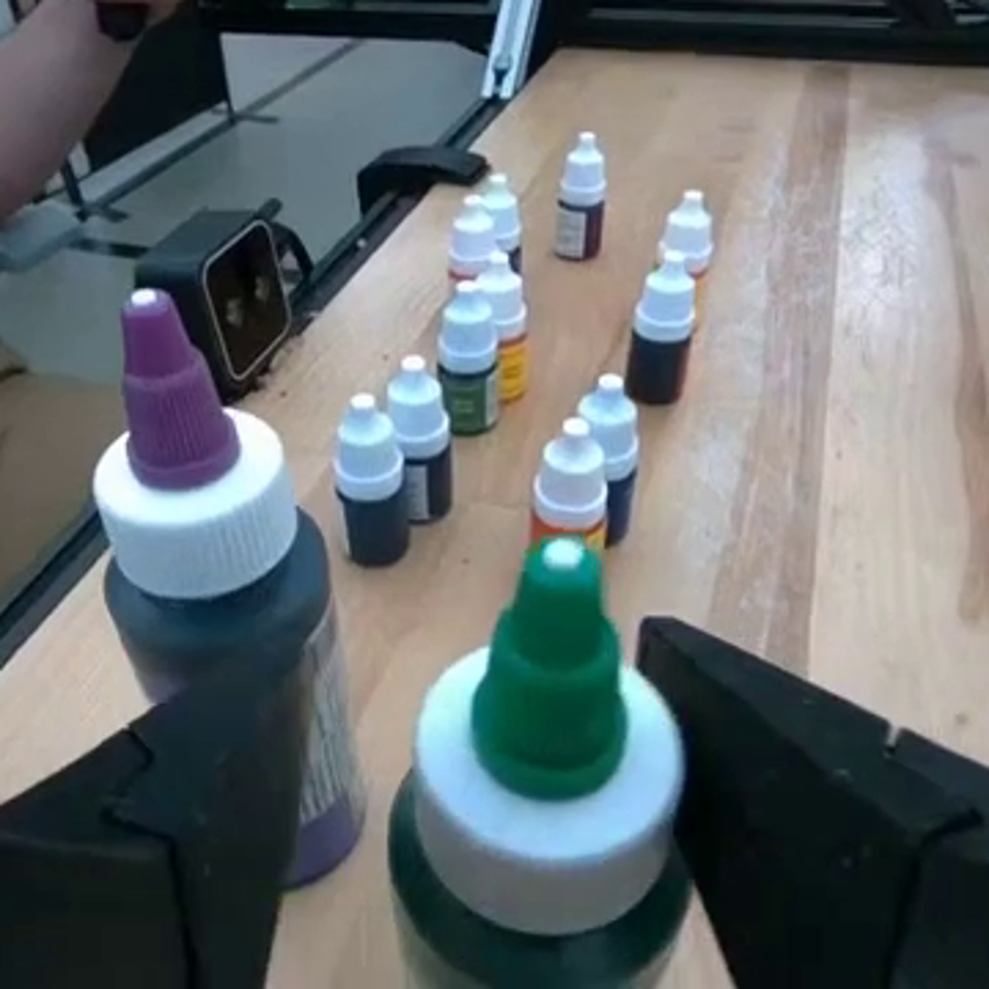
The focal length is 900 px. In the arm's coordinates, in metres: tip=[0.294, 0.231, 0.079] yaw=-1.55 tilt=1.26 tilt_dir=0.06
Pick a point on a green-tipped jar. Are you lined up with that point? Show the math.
Green-tipped jar: pixel (548, 784)
Going straight down, the gripper lands at: (498, 970)
Error right in the image ≈ 0.006 m
Error up in the image ≈ -0.022 m (measured in the arm's xy plane; from this camera angle, the point appears above the landing spot)
Image right, in the arm's axes = (cos(yaw), sin(yaw)) = (cos(-1.55), sin(-1.55)) = (0.021, -1.000)
Image up, in the arm's axes = (-sin(yaw), cos(yaw)) = (1.000, 0.021)
Move = error right · image right + error up · image up = 0.006 · (0.021, -1.000) + (-0.022) · (1.000, 0.021) = (-0.022, -0.006) m
Goal = tip + move = (0.294, 0.231) + (-0.022, -0.006) = (0.272, 0.225) m
Length of the move = √((-0.022)² + (-0.006)²) = 0.023 m
Lined up (within 0.02 m)? 0.023 ≥ 0.02, so no
